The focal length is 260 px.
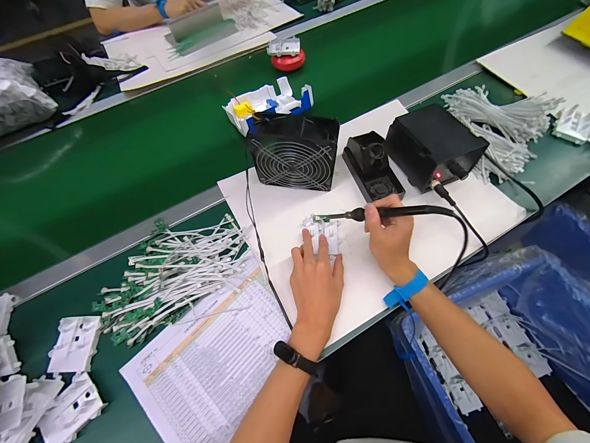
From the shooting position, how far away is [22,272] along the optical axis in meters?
0.772

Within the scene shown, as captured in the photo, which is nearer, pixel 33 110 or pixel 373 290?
pixel 373 290

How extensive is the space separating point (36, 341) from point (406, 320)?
67.9 centimetres

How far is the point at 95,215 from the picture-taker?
89.9 centimetres

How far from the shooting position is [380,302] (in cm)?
42.5

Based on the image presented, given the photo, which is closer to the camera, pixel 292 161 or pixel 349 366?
pixel 292 161

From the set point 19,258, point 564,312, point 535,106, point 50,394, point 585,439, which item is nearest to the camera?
point 585,439

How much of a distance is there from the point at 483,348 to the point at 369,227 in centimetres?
22.5

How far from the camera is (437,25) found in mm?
1225

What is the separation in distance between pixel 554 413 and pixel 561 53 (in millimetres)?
841

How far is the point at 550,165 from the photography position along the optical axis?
52.3 centimetres

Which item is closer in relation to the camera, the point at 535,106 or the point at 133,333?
the point at 133,333

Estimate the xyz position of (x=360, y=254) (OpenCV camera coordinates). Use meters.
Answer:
(0.121, 0.062, 0.472)

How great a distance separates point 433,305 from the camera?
15.10 inches

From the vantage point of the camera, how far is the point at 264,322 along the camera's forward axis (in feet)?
1.389

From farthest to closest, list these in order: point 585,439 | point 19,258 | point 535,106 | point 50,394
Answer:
point 19,258 → point 535,106 → point 50,394 → point 585,439

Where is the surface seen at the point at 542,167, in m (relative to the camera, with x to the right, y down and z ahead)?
(0.505, -0.110, 0.522)

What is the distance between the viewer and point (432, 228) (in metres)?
0.508

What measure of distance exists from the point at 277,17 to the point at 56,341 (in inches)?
38.97

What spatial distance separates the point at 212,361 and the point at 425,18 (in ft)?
5.362

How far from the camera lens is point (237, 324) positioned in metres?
0.422

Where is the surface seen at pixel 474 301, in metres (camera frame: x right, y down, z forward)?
(0.533, 0.238, 0.757)

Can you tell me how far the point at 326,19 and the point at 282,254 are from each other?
0.810 meters
